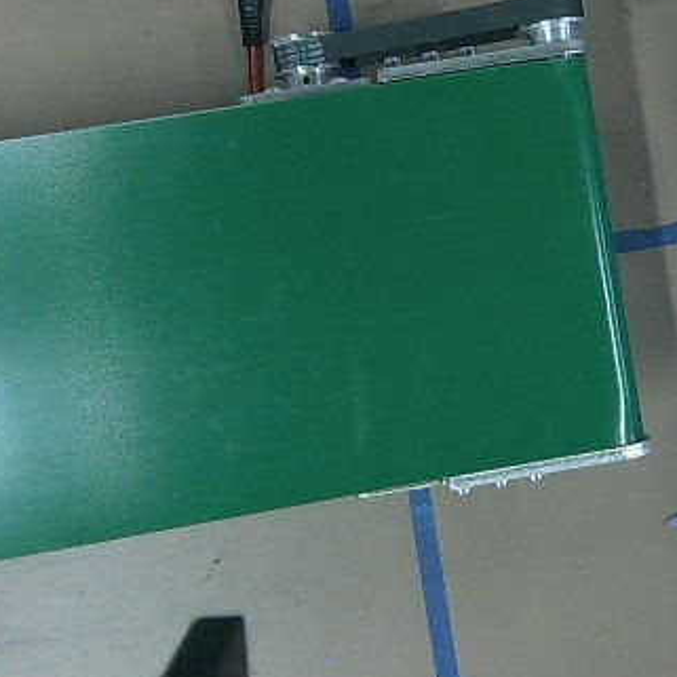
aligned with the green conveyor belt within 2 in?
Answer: No
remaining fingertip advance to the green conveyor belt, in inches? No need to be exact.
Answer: 8 in
